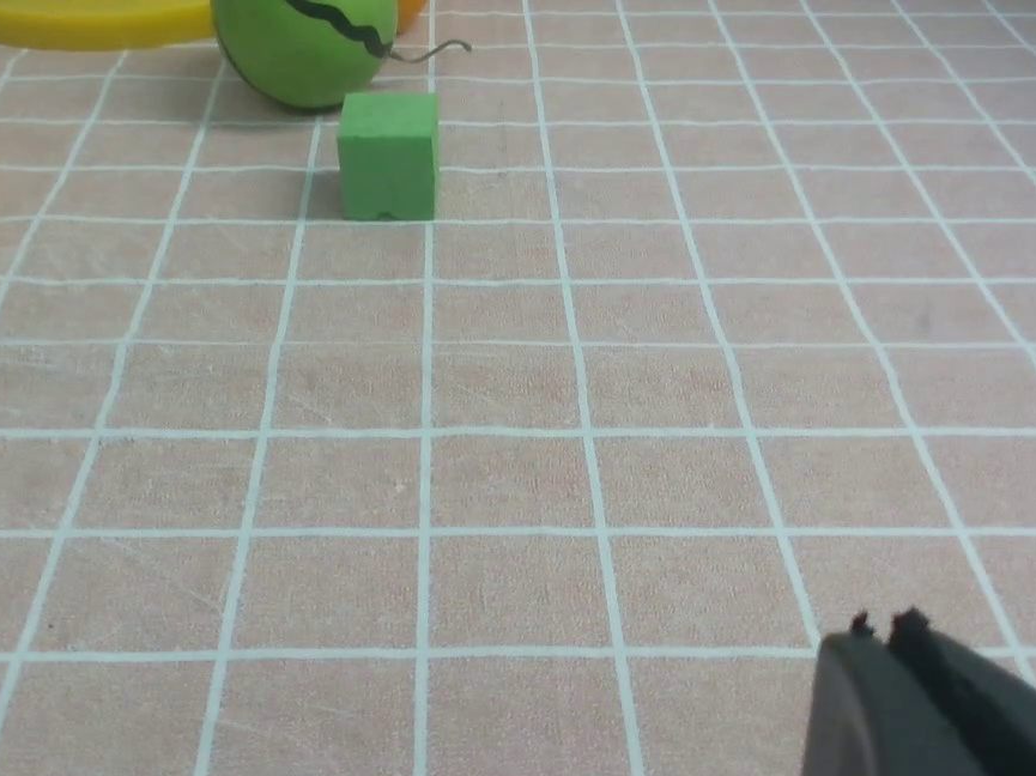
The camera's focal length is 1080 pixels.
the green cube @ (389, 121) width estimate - 4 centimetres
